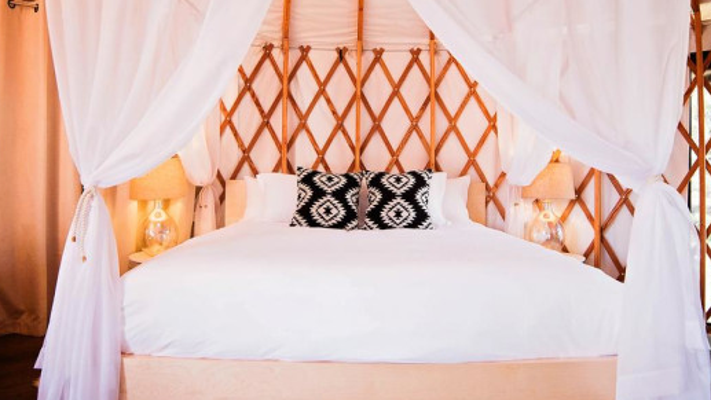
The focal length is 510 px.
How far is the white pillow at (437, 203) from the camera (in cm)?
325.4
